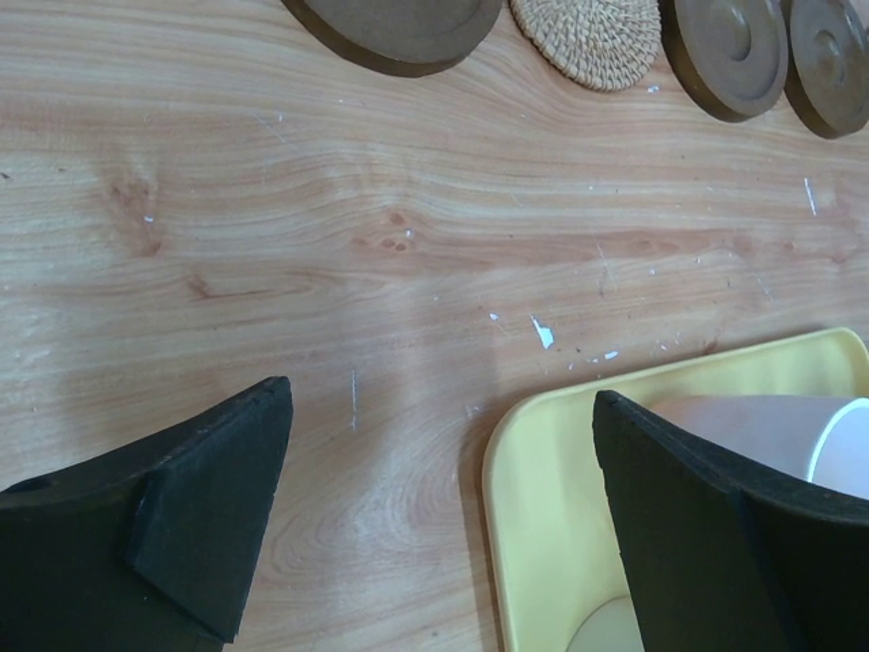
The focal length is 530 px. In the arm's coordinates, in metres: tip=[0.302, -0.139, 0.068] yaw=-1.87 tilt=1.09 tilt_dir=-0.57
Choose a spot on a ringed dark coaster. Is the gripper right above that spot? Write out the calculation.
Ringed dark coaster: at (828, 84)
Going straight down, the gripper lands at: (370, 399)
Offset right in the picture ≈ 0.320 m
Offset up in the picture ≈ 0.225 m
Picture right, in the arm's axes = (cos(yaw), sin(yaw)) = (cos(-1.87), sin(-1.87)) = (-0.295, -0.956)
Picture up, in the arm's axes = (-sin(yaw), cos(yaw)) = (0.956, -0.295)
Move = offset right · picture right + offset up · picture up = 0.320 · (-0.295, -0.956) + 0.225 · (0.956, -0.295) = (0.121, -0.372) m
Target = tip + move = (0.302, -0.139) + (0.121, -0.372) = (0.423, -0.511) m
Length of the move = √(0.121² + (-0.372)²) = 0.391 m
Lined up (within 0.02 m)? 0.391 ≥ 0.02, so no
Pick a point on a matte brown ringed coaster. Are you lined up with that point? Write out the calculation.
Matte brown ringed coaster: at (725, 46)
Going straight down, the gripper lands at: (370, 399)
Offset right in the picture ≈ 0.208 m
Offset up in the picture ≈ 0.215 m
Picture right, in the arm's axes = (cos(yaw), sin(yaw)) = (cos(-1.87), sin(-1.87)) = (-0.295, -0.956)
Picture up, in the arm's axes = (-sin(yaw), cos(yaw)) = (0.956, -0.295)
Move = offset right · picture right + offset up · picture up = 0.208 · (-0.295, -0.956) + 0.215 · (0.956, -0.295) = (0.144, -0.262) m
Target = tip + move = (0.302, -0.139) + (0.144, -0.262) = (0.446, -0.401) m
Length of the move = √(0.144² + (-0.262)²) = 0.299 m
Lined up (within 0.02 m)? 0.299 ≥ 0.02, so no
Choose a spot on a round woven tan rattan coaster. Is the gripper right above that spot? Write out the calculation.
Round woven tan rattan coaster: at (602, 41)
Going straight down, the gripper lands at: (370, 399)
Offset right in the picture ≈ 0.110 m
Offset up in the picture ≈ 0.182 m
Picture right, in the arm's axes = (cos(yaw), sin(yaw)) = (cos(-1.87), sin(-1.87)) = (-0.295, -0.956)
Picture up, in the arm's axes = (-sin(yaw), cos(yaw)) = (0.956, -0.295)
Move = offset right · picture right + offset up · picture up = 0.110 · (-0.295, -0.956) + 0.182 · (0.956, -0.295) = (0.142, -0.159) m
Target = tip + move = (0.302, -0.139) + (0.142, -0.159) = (0.444, -0.298) m
Length of the move = √(0.142² + (-0.159)²) = 0.213 m
Lined up (within 0.02 m)? 0.213 ≥ 0.02, so no
